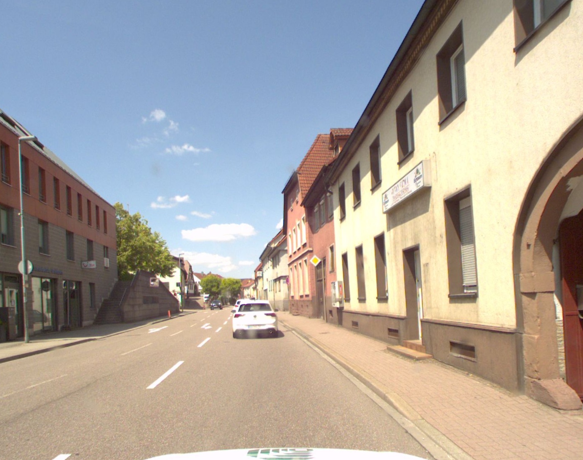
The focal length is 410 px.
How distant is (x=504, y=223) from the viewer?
5743 millimetres

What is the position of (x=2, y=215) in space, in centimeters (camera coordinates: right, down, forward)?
(-1316, -61, 1835)

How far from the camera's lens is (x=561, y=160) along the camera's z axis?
4.85 meters

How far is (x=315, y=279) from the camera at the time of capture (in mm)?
24183

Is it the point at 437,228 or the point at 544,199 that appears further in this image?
the point at 437,228

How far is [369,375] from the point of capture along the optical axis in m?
6.92

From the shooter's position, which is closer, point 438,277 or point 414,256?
point 438,277

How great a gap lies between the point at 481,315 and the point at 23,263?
16.7 metres

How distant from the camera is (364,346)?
1041cm

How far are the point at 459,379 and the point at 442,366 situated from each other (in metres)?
0.99

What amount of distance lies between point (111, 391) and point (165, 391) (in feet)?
2.97

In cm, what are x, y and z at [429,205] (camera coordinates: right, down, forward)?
(264, -42, 814)

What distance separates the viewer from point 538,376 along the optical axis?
5.07 meters

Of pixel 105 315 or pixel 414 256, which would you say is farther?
pixel 105 315

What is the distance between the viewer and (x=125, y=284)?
3319 centimetres

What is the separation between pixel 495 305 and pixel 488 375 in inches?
40.9

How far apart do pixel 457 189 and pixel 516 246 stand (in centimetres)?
173

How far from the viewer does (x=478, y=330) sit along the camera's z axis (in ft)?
20.3

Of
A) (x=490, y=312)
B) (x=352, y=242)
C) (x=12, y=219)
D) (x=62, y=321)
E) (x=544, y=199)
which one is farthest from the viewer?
(x=62, y=321)

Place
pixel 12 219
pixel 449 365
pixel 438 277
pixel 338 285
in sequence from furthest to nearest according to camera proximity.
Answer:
pixel 12 219 → pixel 338 285 → pixel 438 277 → pixel 449 365

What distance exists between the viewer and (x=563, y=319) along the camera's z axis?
17.0 feet

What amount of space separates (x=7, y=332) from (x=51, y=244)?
6630mm

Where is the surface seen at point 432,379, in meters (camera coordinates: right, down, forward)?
(2.22, 2.33, 6.22)
